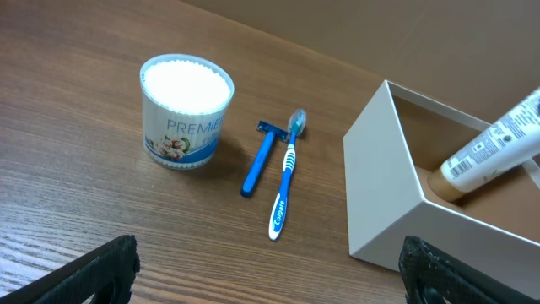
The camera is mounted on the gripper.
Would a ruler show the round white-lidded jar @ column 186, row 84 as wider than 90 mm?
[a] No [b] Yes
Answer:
[a]
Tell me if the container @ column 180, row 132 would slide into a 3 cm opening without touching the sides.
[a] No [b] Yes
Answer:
[a]
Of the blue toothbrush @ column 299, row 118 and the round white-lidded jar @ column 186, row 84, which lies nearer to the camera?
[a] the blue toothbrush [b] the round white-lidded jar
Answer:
[b]
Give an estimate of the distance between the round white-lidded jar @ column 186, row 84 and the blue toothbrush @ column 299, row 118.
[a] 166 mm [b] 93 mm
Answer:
[a]
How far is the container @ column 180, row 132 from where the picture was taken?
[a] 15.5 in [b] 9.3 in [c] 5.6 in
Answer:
[b]
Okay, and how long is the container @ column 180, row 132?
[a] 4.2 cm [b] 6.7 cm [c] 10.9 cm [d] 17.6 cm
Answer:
[c]
